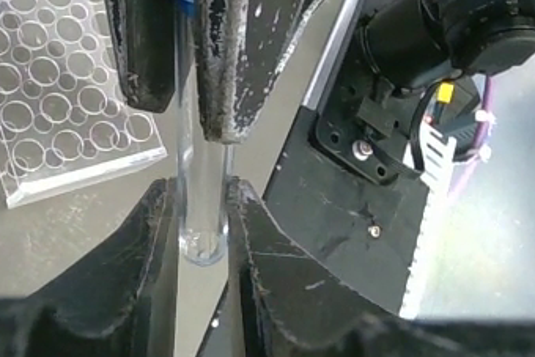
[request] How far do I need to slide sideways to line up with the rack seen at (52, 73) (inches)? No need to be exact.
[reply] left: 3
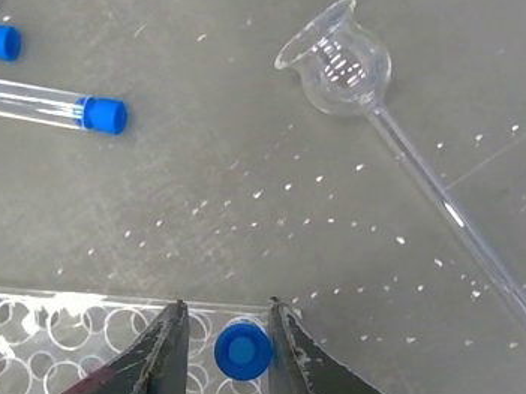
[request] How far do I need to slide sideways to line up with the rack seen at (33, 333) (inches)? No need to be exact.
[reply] left: 3
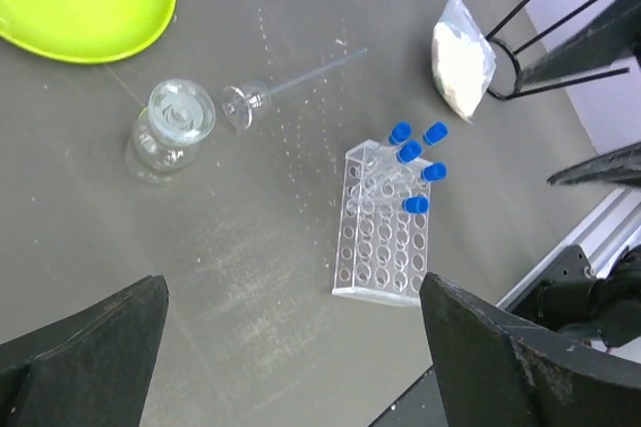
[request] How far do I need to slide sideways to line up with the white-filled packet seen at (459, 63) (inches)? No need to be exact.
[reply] right: 7
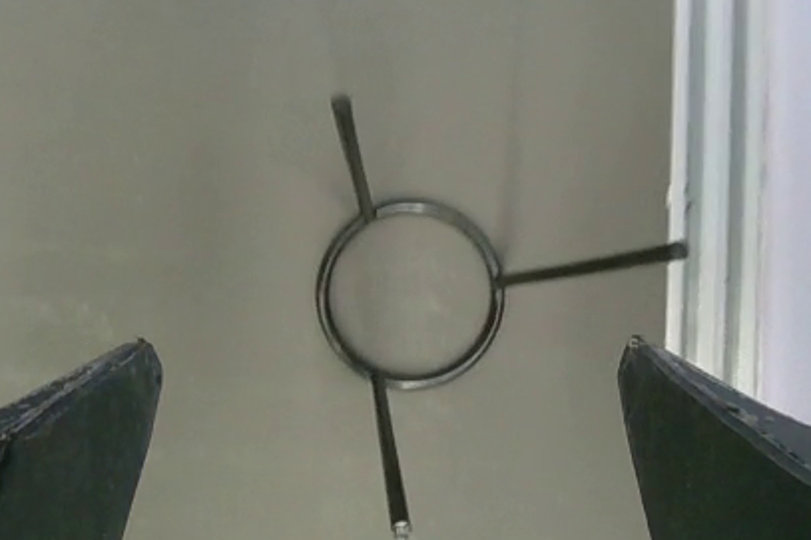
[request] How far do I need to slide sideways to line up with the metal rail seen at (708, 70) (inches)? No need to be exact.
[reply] right: 6
